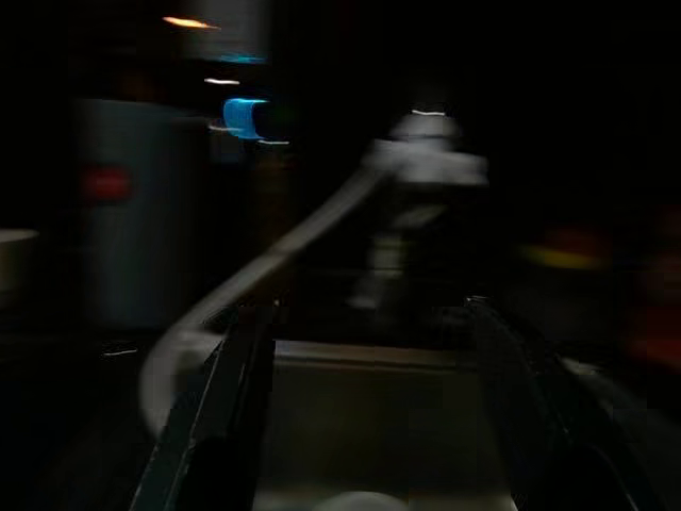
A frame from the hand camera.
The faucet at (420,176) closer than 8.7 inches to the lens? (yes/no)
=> No.
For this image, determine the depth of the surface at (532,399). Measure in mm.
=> I'd say 74 millimeters.
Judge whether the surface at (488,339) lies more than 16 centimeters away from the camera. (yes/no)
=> No.
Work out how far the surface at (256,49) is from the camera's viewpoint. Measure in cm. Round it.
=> Roughly 53 centimeters from the viewpoint.
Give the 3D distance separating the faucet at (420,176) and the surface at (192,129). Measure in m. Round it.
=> Straight line: 0.24 meters.
